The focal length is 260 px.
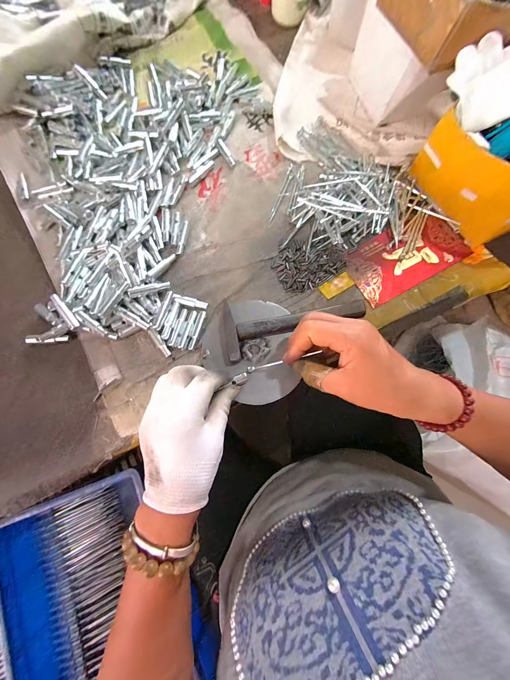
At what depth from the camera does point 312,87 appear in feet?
1.426

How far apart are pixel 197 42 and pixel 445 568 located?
2.576 ft

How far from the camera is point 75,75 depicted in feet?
1.337

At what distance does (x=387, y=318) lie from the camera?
13.16 inches

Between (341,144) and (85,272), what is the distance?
0.420 meters

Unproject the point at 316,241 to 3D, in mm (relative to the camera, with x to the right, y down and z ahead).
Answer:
(86, -137, 365)

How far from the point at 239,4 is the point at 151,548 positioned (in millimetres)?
831

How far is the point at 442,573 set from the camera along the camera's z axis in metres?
0.193

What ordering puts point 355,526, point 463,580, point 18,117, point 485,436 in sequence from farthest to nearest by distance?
point 18,117, point 485,436, point 355,526, point 463,580

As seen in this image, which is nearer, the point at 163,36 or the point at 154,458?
the point at 154,458

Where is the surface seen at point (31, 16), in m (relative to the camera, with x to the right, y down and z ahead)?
(-0.333, -0.481, 0.388)

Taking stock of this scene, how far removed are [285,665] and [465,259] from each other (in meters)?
0.466

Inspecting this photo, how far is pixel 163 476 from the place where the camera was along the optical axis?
23.5 centimetres

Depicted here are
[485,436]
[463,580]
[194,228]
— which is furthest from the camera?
[194,228]

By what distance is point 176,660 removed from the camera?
253 millimetres

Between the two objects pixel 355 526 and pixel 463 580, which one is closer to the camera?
pixel 463 580

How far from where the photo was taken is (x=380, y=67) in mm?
381

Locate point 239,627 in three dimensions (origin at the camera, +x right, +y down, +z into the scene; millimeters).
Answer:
(-14, 258, 235)

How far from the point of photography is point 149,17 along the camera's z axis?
44.3cm

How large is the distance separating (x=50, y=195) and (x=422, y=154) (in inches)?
21.03

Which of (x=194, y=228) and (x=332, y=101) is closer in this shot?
(x=194, y=228)

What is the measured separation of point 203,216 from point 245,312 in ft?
0.550

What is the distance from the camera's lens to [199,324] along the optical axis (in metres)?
0.332
